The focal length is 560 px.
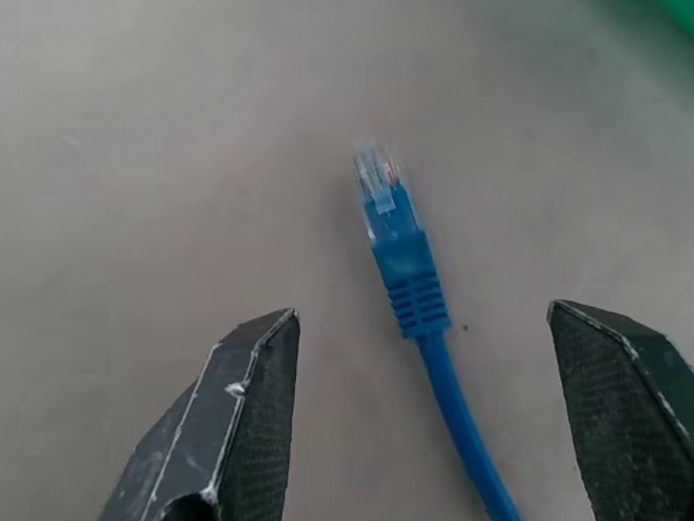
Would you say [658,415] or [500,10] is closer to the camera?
[658,415]

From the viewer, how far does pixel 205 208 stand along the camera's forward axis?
5.00 inches

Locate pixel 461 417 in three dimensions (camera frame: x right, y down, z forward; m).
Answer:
(0.023, 0.031, 0.108)

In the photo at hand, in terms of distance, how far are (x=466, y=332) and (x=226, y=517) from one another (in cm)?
6.6

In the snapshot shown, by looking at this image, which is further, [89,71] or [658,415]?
[89,71]

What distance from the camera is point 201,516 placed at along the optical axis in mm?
60

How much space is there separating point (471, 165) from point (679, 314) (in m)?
0.055

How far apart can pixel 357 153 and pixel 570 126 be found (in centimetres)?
5.2

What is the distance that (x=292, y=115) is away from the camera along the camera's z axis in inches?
5.23

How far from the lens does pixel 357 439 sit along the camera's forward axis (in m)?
0.108

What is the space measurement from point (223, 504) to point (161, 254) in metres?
0.074

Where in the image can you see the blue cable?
[409,291]

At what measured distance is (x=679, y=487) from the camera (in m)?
0.060

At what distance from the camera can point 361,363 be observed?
0.372 feet

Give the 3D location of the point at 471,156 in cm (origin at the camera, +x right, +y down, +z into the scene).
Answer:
(2.9, -2.4, 12.8)

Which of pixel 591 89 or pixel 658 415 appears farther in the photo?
pixel 591 89

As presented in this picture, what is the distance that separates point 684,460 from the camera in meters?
0.059

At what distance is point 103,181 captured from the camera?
13.0cm
